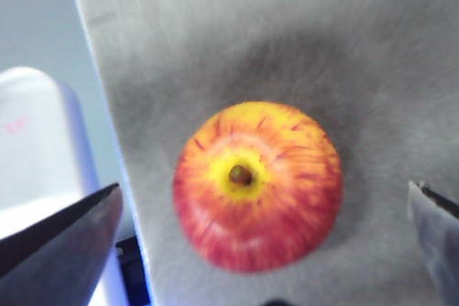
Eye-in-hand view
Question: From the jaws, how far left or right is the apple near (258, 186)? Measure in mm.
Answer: 5 mm left.

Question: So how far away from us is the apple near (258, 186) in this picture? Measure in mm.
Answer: 154 mm.

